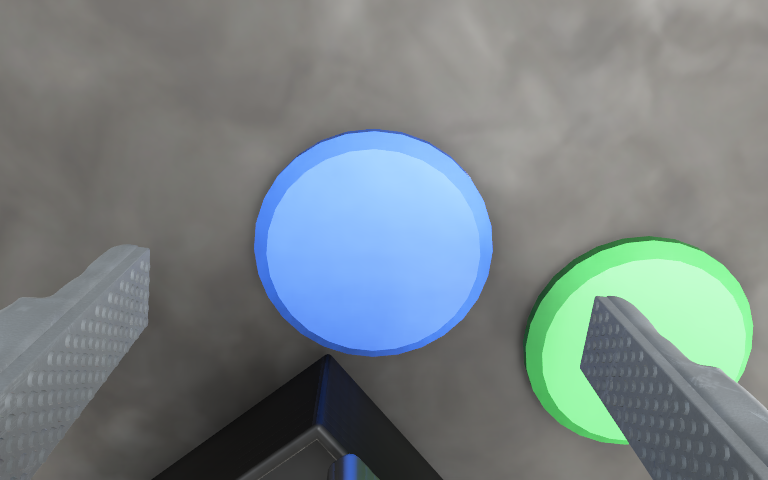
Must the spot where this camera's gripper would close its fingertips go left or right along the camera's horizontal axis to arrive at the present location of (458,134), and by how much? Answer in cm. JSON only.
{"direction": "right", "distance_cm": 3.0}

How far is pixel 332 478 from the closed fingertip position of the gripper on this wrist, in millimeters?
53

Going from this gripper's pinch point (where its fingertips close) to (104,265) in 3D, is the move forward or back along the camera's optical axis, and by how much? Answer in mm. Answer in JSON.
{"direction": "back", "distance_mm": 27}

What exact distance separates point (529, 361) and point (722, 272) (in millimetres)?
77

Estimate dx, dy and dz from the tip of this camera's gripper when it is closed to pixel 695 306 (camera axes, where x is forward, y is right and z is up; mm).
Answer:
(49, 117, -4)

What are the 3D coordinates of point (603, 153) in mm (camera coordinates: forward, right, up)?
(249, 77, 31)

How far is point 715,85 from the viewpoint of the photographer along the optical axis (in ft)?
0.791

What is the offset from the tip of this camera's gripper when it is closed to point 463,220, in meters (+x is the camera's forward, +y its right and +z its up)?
(0.038, 0.031, 0.027)

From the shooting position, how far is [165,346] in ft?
0.891

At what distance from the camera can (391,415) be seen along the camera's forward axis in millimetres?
282

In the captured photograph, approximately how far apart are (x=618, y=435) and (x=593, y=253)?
0.075 meters

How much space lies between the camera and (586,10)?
9.18 inches

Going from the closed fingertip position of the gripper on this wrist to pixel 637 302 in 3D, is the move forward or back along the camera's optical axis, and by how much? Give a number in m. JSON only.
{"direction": "forward", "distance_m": 0.049}

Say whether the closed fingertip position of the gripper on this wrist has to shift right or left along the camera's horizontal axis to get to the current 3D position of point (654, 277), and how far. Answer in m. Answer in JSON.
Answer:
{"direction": "right", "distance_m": 0.101}

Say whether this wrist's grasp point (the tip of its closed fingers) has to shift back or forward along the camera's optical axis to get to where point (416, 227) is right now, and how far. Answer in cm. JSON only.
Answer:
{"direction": "forward", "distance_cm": 3.9}

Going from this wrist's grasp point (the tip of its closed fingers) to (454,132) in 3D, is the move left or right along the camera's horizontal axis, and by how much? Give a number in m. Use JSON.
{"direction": "right", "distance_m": 0.028}

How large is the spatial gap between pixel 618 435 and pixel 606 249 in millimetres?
76

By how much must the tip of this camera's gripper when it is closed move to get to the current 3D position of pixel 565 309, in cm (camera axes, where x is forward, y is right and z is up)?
(4.9, 7.0, -0.5)

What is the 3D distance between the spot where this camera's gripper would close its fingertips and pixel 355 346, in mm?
57

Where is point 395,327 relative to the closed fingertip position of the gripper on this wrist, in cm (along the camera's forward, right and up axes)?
(5.1, 0.8, -1.2)
